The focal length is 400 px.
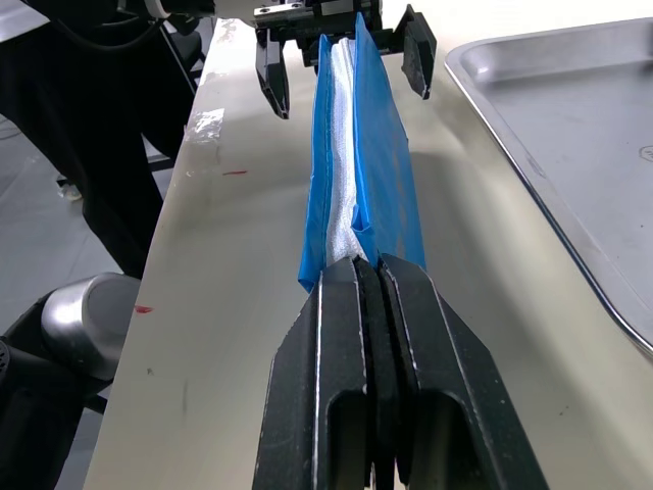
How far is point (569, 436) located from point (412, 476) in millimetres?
103

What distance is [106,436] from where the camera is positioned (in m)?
0.153

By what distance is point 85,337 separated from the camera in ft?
1.073

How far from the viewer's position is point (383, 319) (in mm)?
69

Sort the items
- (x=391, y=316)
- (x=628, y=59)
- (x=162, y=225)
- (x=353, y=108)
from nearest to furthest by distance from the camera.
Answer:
(x=391, y=316) → (x=353, y=108) → (x=162, y=225) → (x=628, y=59)

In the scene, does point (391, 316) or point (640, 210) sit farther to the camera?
point (640, 210)

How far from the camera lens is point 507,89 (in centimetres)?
30.0

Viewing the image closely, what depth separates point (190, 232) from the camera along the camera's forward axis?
239mm

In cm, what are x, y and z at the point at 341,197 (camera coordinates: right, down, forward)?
(0.5, -1.2, 11.5)

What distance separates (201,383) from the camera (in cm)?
16.6

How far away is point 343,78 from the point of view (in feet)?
0.531

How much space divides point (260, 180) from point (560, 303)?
18.9cm

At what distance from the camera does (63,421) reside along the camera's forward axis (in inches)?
11.20

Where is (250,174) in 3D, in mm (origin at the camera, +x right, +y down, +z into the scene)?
(-51, -46, 276)

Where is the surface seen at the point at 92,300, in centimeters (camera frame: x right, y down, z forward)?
(-20.1, 5.2, 34.2)

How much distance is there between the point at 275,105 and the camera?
22.7cm

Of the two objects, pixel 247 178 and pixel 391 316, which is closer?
pixel 391 316

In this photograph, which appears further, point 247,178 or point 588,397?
point 247,178

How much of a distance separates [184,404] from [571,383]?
0.149 meters

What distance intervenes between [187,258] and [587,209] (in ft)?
0.706

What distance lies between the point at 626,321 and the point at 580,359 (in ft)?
0.087

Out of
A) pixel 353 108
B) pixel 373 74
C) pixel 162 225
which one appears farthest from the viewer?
pixel 162 225

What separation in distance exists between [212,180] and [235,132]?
2.45 inches
